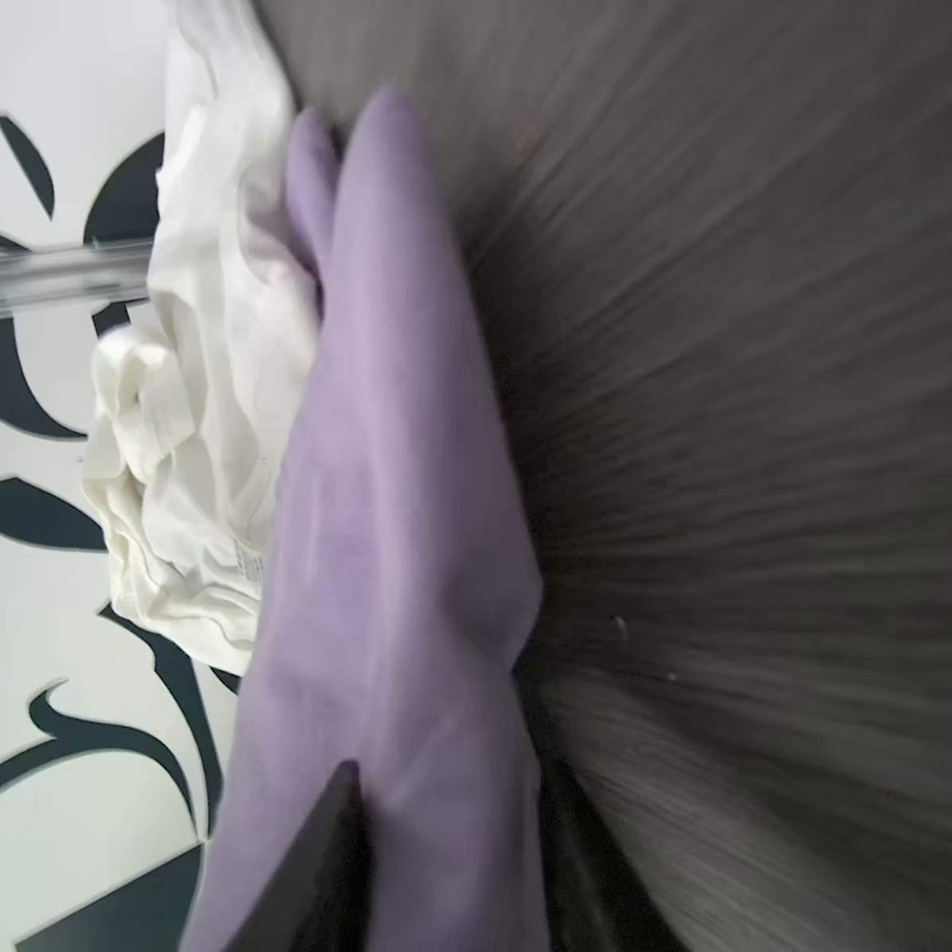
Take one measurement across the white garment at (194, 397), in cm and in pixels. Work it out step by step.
True size ~ 24.5 cm
Opposite edges: (146, 628), (268, 43)
Size in the image = sqrt((268 - 146)**2 + (628 - 43)**2) = 598 px
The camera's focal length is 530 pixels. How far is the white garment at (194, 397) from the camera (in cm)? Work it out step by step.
Distance from the camera = focal length * true size / size in the image = 530 * 24.5 / 598 = 21.7 cm
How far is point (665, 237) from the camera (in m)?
0.072
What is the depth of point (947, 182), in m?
0.046
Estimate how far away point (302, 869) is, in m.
0.066
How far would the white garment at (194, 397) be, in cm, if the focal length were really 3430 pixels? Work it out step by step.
Distance from the camera = focal length * true size / size in the image = 3430 * 24.5 / 598 = 140.5 cm
